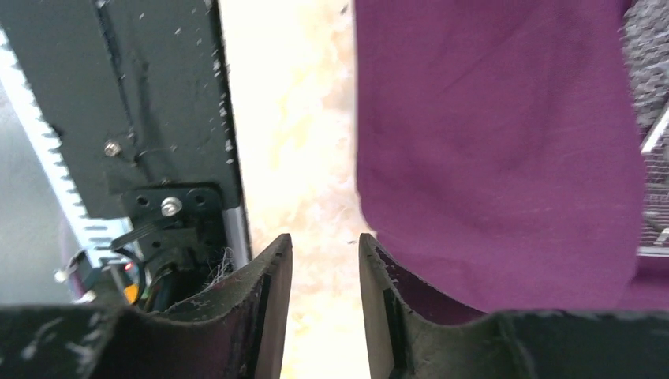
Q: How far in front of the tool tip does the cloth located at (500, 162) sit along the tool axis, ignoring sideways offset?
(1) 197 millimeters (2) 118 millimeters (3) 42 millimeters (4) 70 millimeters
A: (4)
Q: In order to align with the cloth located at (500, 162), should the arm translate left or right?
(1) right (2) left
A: (1)
